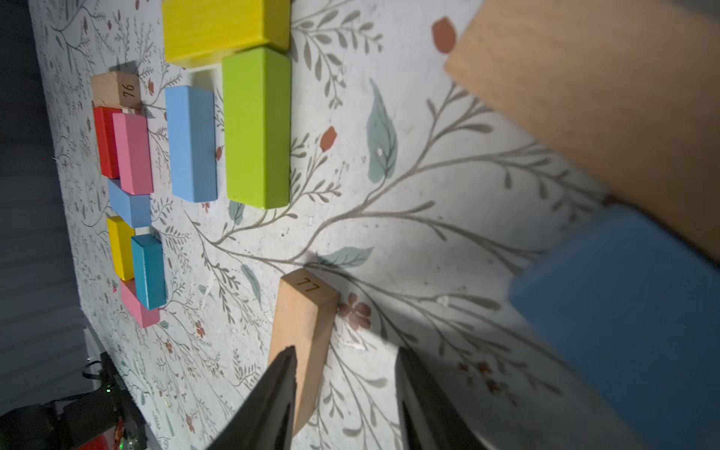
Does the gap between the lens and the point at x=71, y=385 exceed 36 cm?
Yes
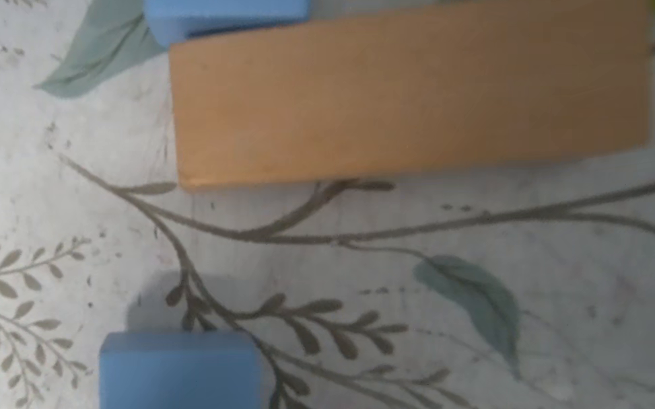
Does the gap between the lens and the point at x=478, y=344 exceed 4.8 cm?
Yes
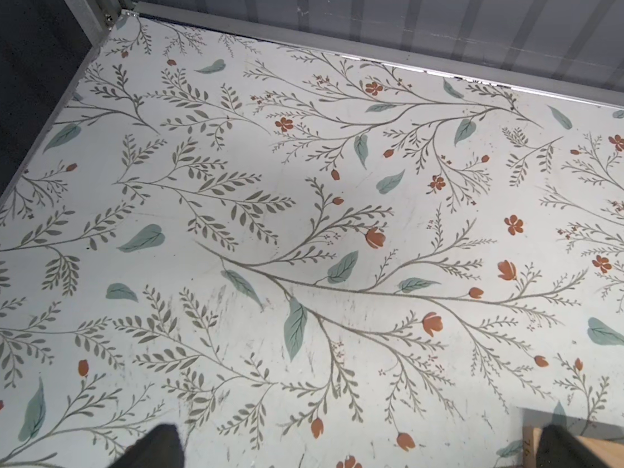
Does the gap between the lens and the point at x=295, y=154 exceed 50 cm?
No
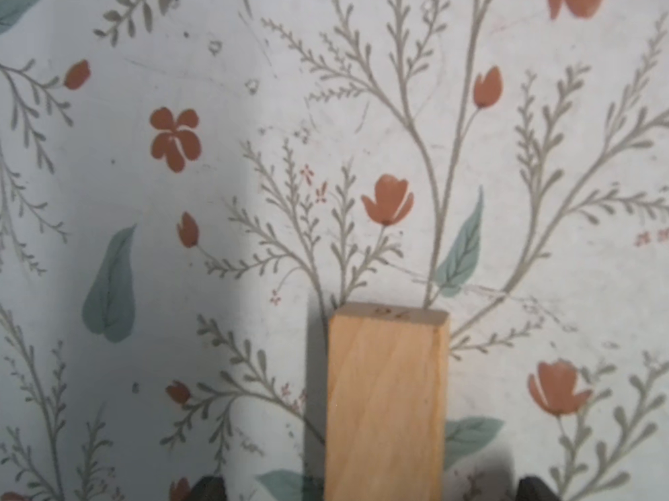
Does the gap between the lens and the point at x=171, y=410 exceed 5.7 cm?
Yes
